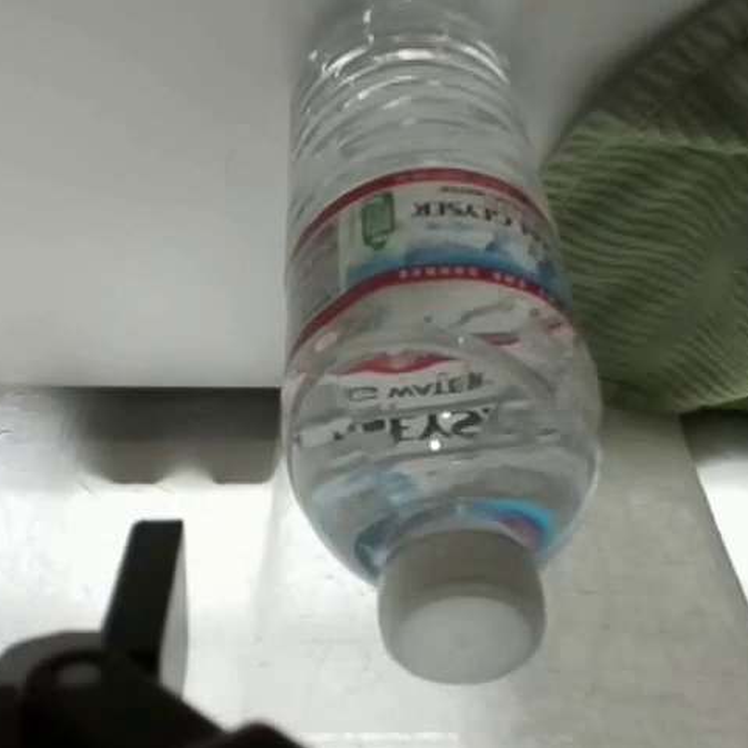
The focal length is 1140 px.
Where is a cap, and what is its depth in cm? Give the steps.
Location: (457, 582)
Endpoints: (379, 607), (543, 607)
Size in pixels = 543 − 379 = 164 px
Physical size ≈ 2.7 cm
Distance = focal length × physical size ÷ size in pixels = 1140 × 2.7 ÷ 164 = 18.8 cm
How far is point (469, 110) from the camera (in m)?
0.259
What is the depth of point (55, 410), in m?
0.411
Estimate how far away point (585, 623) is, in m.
0.332
